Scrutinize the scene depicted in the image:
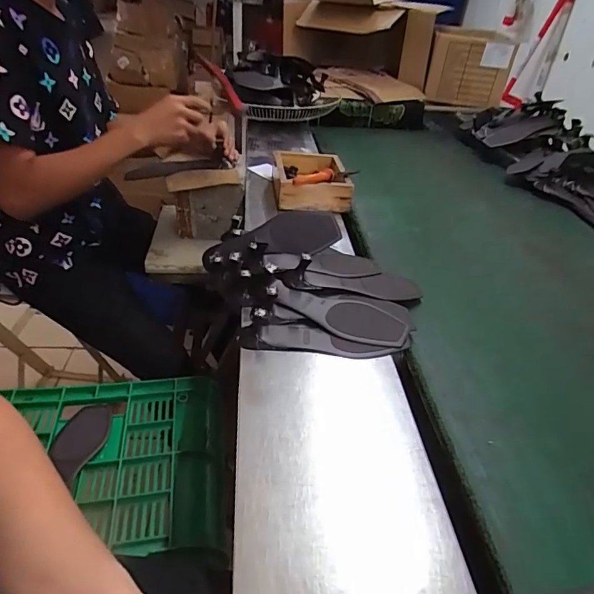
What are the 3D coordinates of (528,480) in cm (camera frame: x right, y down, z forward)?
(24.7, 19.6, 46.9)

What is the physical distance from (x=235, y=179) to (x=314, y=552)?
0.77m

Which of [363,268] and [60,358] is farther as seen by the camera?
[60,358]

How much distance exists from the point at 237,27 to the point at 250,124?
52.4cm

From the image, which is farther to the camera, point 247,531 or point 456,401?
point 456,401

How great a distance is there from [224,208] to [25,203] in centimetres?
38.4

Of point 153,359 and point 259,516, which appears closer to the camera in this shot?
point 259,516

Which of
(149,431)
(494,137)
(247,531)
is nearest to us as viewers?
(247,531)

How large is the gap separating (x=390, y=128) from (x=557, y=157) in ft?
2.43

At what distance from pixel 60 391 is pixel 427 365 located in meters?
0.61

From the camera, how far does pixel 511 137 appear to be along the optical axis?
1429 millimetres

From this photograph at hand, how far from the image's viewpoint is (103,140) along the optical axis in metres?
0.83

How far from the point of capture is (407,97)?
1.74 m

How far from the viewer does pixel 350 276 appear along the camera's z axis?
0.69 m

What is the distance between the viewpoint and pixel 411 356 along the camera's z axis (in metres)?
0.60

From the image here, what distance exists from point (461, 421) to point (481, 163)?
3.522 ft

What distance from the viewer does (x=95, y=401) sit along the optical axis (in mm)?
762

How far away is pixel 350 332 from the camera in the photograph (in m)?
0.59

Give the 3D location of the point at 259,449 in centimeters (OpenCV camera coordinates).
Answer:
(-3.8, 15.7, 45.0)

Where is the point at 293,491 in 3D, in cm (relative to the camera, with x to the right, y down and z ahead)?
(-0.3, 18.4, 41.4)

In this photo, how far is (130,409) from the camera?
0.76 meters

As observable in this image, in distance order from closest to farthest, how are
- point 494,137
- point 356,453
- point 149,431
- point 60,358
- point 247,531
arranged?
1. point 247,531
2. point 356,453
3. point 149,431
4. point 494,137
5. point 60,358

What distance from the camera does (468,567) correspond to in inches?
14.99
